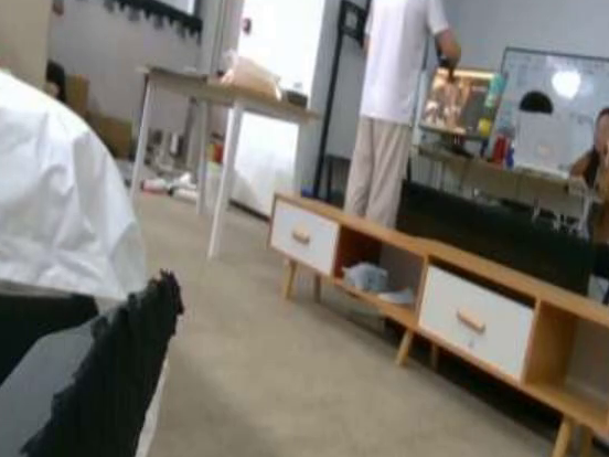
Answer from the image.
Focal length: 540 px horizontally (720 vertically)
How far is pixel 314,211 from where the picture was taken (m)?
2.506
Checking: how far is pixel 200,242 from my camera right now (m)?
3.408
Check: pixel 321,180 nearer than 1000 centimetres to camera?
yes
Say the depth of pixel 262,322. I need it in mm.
2232
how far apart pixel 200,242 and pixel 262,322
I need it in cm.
128.4
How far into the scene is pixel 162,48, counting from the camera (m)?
6.499
